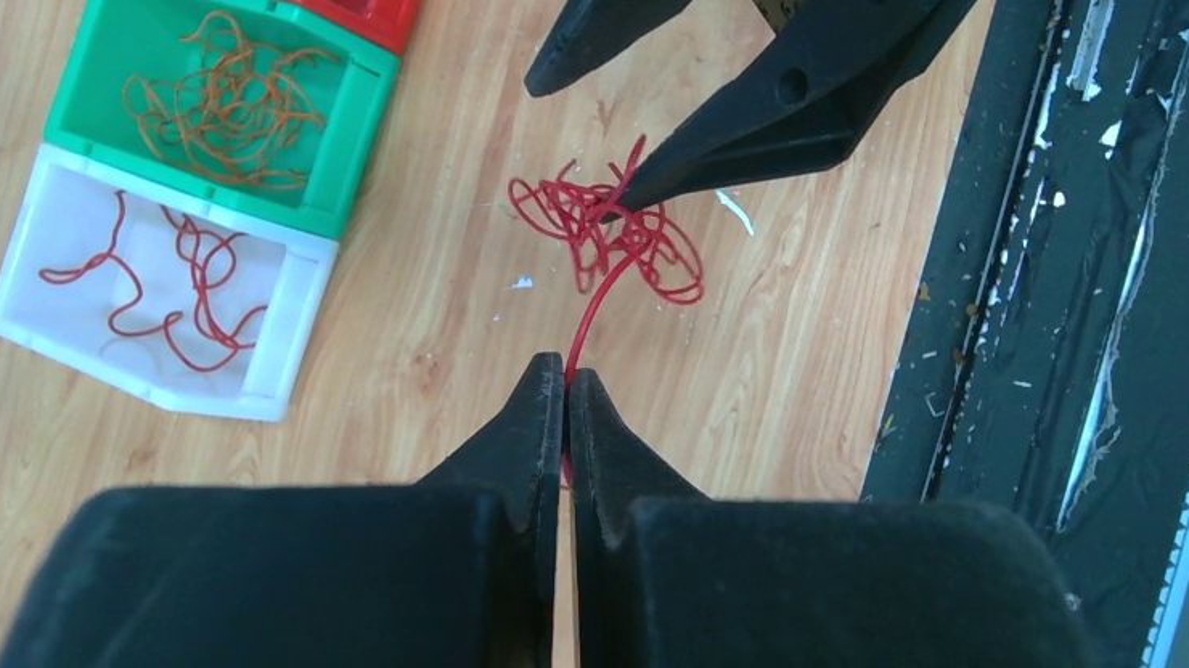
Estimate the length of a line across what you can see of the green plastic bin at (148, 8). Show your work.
Physical span: about 18.7 cm
Edges: (74, 44), (372, 144)
Span in the image = sqrt((372 - 74)^2 + (144 - 44)^2) = 314 px
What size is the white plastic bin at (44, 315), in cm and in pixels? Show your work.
Physical span: about 18.7 cm
Edges: (10, 243), (305, 344)
Span in the image = sqrt((305 - 10)^2 + (344 - 243)^2) = 312 px
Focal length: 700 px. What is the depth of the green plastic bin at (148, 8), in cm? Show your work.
Depth = focal length * physical span / span in the image = 700 * 18.7 / 314 = 41.7 cm
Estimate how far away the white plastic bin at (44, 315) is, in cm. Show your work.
Depth = focal length * physical span / span in the image = 700 * 18.7 / 312 = 42.0 cm
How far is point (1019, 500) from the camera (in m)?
0.381
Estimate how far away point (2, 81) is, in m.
0.520
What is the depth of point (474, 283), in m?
0.445
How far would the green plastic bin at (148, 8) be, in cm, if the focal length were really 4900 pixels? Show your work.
Depth = focal length * physical span / span in the image = 4900 * 18.7 / 314 = 291.8 cm
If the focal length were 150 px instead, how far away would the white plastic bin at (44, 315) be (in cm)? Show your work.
Depth = focal length * physical span / span in the image = 150 * 18.7 / 312 = 9.0 cm
